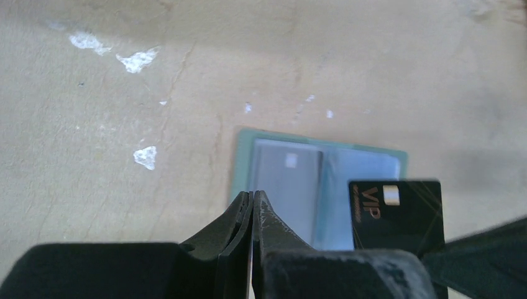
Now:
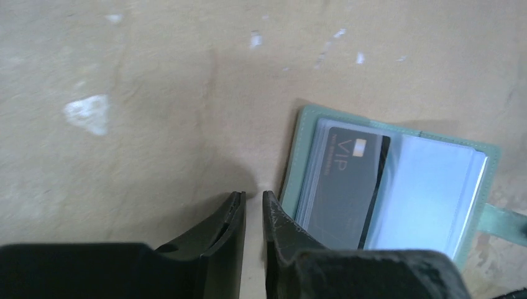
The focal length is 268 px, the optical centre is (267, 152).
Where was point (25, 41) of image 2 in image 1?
[118, 119]
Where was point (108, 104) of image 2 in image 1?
[156, 151]
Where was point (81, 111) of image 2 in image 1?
[141, 156]
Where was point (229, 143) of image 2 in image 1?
[231, 176]
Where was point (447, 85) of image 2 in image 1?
[417, 128]
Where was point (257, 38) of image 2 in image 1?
[249, 106]
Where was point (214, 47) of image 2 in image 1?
[221, 114]
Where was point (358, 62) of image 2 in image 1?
[329, 117]
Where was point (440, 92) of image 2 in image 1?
[411, 134]
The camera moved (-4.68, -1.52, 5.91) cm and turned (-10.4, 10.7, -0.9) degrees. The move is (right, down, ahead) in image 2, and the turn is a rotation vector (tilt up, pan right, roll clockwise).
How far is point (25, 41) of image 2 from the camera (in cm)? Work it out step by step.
In image 1: (118, 119)
Lens distortion: small
Corrected for the turn = (118, 119) rotated by (10.4, -10.7, 0.9) degrees = (36, 56)
Parallax in y = 56 - 41 = 15 px
Pixels from centre = 56 - 152 = -96 px
Depth = (focal length * move down - pixels from centre * move ahead) / parallax = (268 * (-1.52) - (-96) * 5.91) / 15 = (-407.36 - (-567.36)) / 15 = 160 / 15 = 10.7 cm
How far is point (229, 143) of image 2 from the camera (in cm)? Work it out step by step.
In image 1: (231, 176)
Lens distortion: small
Corrected for the turn = (231, 176) rotated by (10.4, -10.7, 0.9) degrees = (178, 126)
Parallax in x = 178 - 229 = -51 px
Pixels from centre = 178 - 267 = -89 px
Depth = (focal length * move right - pixels from centre * move ahead) / parallax = (268 * (-4.68) - (-89) * 5.91) / (-51) = (-1254.24 - (-525.99)) / (-51) = -728.25 / (-51) = 14.3 cm
